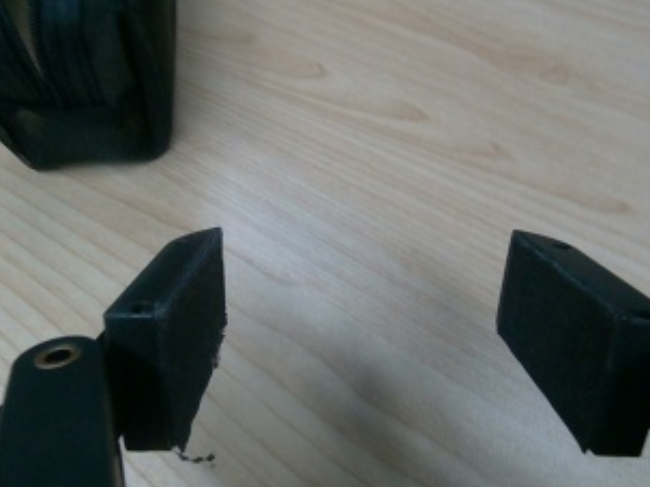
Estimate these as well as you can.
What's the camera's distance to the case @ (65, 71), in inches? Format: JSON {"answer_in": 5.5}
The spot at (13, 230) further away than the spot at (586, 86)? Format: JSON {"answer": false}
camera to the spot at (432, 219) distance pls
Answer in inches. Format: JSON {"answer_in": 6.7}
